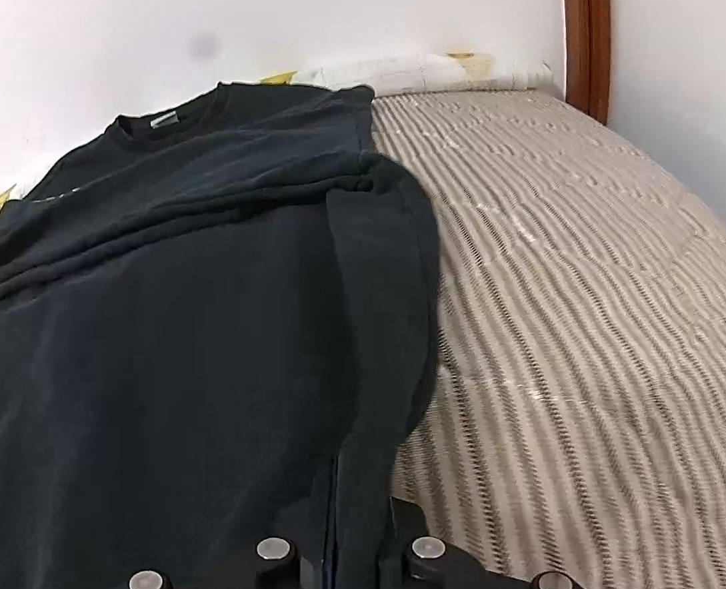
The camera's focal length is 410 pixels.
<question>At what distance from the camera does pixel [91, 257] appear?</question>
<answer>around 9.8 in</answer>
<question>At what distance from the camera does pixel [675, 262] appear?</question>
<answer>around 7.8 in</answer>
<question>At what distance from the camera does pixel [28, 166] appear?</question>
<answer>around 20.0 in</answer>
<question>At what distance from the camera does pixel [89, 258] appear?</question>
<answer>around 9.8 in</answer>
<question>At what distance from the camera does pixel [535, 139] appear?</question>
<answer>around 13.6 in</answer>
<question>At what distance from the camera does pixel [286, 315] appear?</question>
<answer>around 7.1 in</answer>
